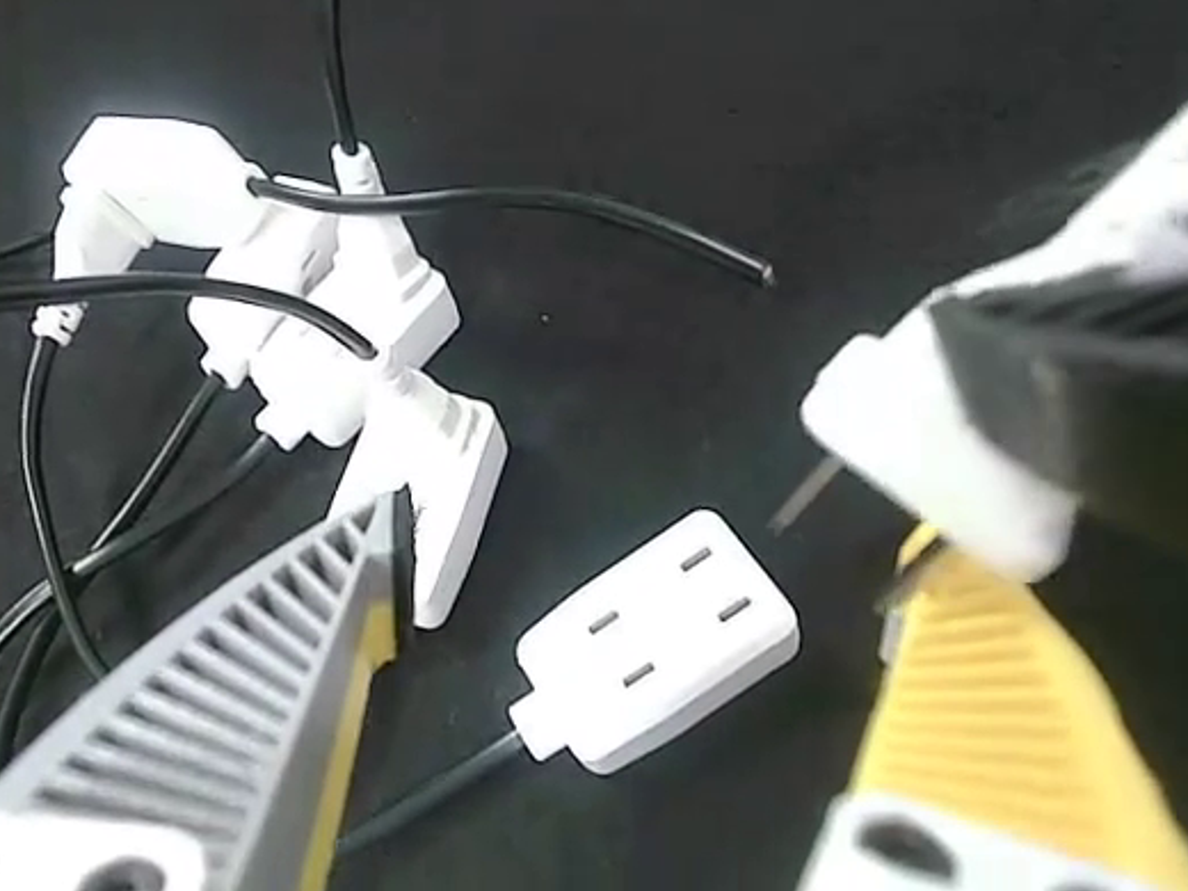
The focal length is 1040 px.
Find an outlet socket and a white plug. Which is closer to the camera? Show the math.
Outlet socket: at (654, 645), depth ≈ 20.1 cm
White plug: at (921, 448), depth ≈ 10.4 cm
Comparison: 10.4 < 20.1
Answer: white plug
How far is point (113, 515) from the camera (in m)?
0.260
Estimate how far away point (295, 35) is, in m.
0.348
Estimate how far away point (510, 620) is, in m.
0.228
